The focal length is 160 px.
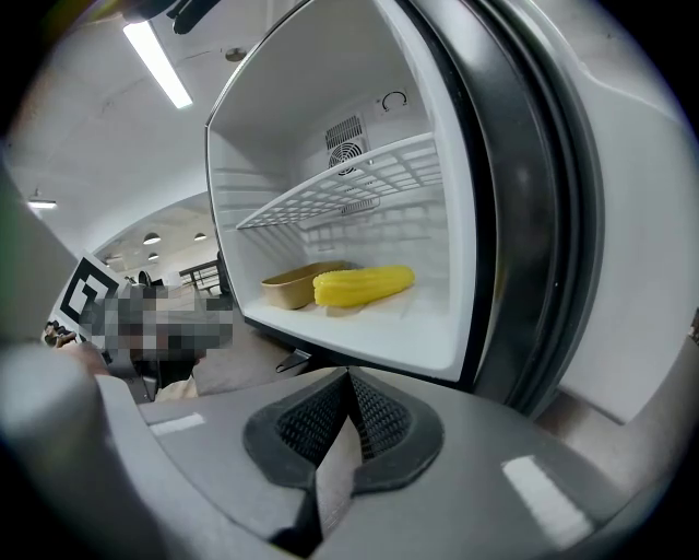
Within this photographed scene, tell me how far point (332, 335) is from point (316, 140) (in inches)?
16.84

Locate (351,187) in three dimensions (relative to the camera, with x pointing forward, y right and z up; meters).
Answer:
(0.201, 0.002, 0.125)

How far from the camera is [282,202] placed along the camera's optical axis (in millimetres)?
205

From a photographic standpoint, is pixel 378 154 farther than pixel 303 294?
No

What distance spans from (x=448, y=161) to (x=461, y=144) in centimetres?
1.2

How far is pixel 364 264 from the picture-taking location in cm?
35.9

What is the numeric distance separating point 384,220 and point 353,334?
22.8 centimetres

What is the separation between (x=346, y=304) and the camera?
22.6cm

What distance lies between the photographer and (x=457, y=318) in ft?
0.316

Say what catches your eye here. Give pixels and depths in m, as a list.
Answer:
- yellow corn cob (363,283): 0.224 m
- tan tub (292,286): 0.253 m

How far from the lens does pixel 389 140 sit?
24.5 centimetres

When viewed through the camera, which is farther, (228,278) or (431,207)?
(228,278)

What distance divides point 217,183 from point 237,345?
33.8cm

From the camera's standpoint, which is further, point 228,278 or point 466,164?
point 228,278

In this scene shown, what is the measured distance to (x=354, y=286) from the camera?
0.723 ft

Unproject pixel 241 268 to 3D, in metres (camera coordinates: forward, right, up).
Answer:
(0.309, -0.224, 0.027)

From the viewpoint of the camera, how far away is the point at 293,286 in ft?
0.834

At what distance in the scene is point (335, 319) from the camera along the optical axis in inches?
8.61
